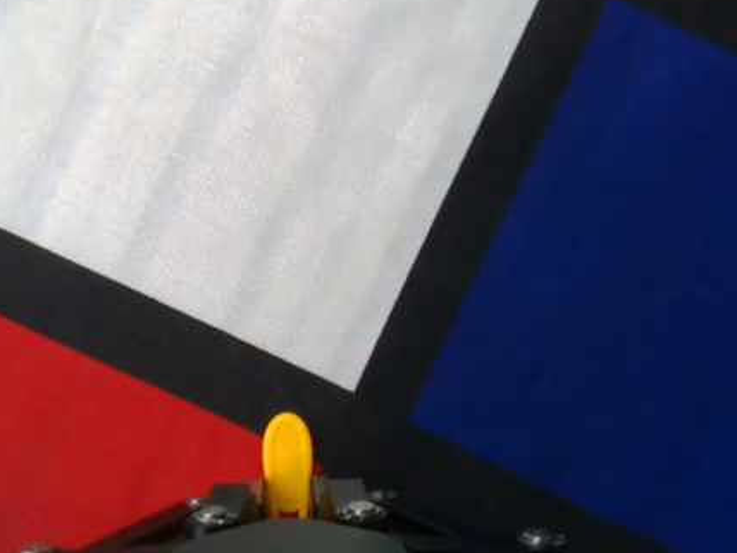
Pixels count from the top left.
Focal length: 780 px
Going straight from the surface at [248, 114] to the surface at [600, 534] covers 0.185 m.
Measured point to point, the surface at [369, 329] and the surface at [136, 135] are 0.103 m apart.
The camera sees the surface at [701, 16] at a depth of 0.272 m.
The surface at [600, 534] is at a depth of 0.272 m.
